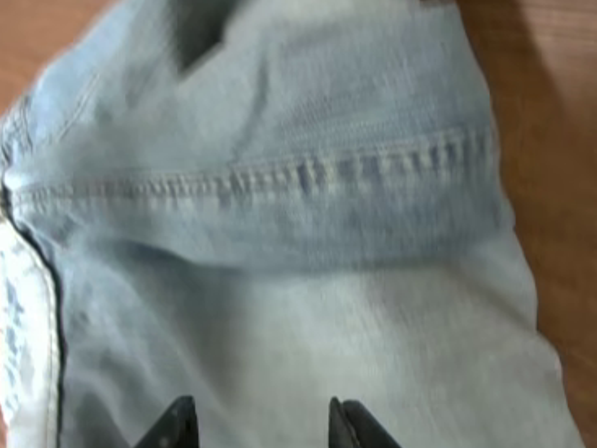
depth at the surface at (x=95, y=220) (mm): 200
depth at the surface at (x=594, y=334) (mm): 150
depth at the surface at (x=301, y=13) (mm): 160
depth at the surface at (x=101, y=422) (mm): 234
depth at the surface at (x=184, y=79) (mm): 176
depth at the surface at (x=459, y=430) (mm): 147
